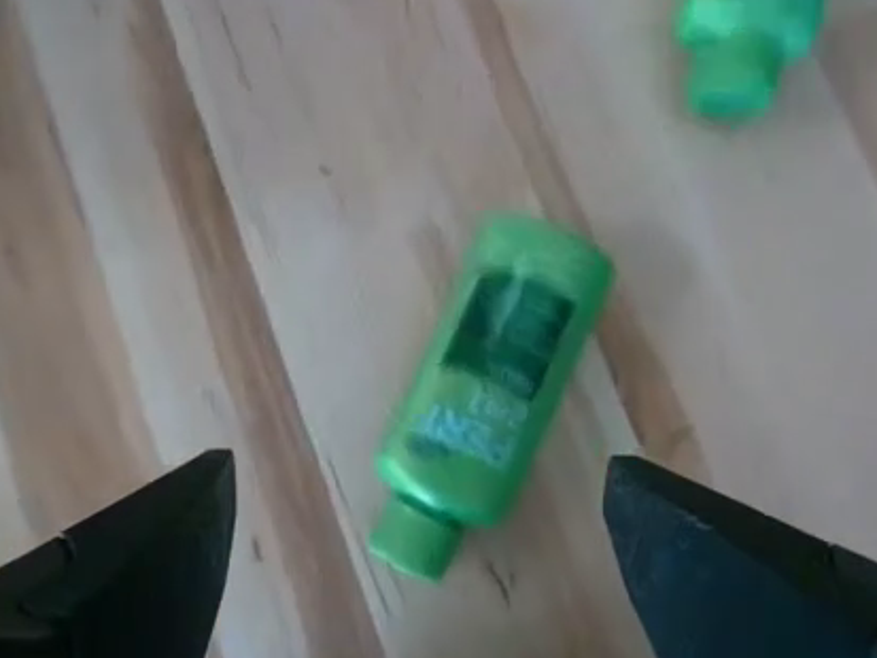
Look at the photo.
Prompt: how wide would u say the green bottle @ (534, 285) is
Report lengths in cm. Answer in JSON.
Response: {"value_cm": 3.6}

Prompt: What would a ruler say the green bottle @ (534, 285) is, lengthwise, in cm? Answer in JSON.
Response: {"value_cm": 9.8}

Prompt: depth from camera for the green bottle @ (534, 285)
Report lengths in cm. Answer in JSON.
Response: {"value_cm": 17.9}

